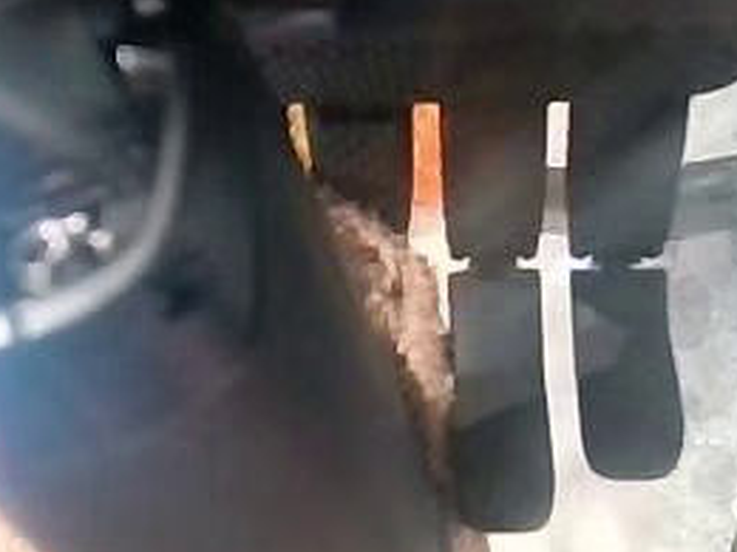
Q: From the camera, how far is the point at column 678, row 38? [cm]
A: Somewhere near 6.8 centimeters.
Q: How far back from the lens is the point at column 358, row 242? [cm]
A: Somewhere near 10.6 centimeters.
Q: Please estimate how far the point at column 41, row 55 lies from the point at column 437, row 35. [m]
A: Roughly 0.029 meters in a straight line.
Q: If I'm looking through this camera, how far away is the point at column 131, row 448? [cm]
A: Estimated at 7.2 centimeters.
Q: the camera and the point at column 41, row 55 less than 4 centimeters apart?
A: Nope
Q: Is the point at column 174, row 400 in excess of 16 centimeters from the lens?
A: Nope
